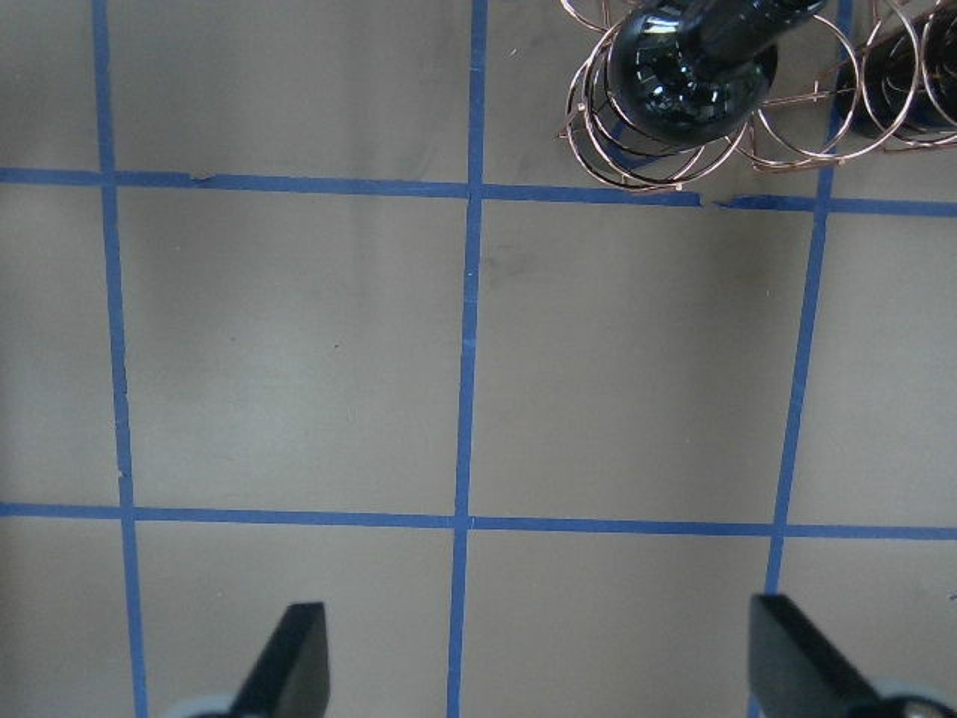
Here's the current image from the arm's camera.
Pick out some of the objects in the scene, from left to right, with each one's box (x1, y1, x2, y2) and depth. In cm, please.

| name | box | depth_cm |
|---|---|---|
| dark glass wine bottle | [606, 0, 827, 157] | 28.6 |
| dark glass wine bottle | [836, 1, 957, 138] | 38.5 |

